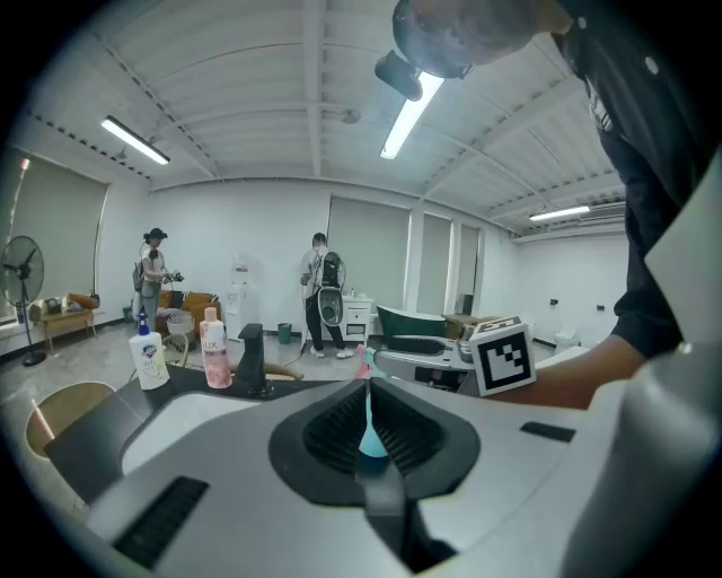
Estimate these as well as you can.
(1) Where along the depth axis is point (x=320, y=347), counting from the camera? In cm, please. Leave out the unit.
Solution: 220
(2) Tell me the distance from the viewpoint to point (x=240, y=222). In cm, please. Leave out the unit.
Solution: 236
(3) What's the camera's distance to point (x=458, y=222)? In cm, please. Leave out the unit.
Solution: 317
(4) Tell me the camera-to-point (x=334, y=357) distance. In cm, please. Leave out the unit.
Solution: 217
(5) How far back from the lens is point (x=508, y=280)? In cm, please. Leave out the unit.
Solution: 353
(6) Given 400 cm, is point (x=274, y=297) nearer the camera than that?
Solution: Yes.
